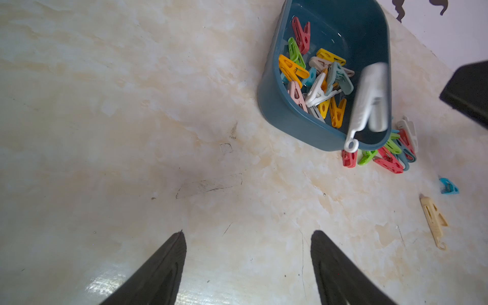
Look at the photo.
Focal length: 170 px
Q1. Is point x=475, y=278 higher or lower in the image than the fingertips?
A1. Point x=475, y=278 is lower in the image.

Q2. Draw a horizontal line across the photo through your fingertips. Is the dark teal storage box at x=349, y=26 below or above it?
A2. The dark teal storage box at x=349, y=26 appears above the fingertips in the photo.

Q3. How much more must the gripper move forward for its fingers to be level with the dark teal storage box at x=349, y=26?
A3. It's 283 millimetres.

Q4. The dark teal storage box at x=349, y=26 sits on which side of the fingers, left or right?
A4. Pretty sure it's right.

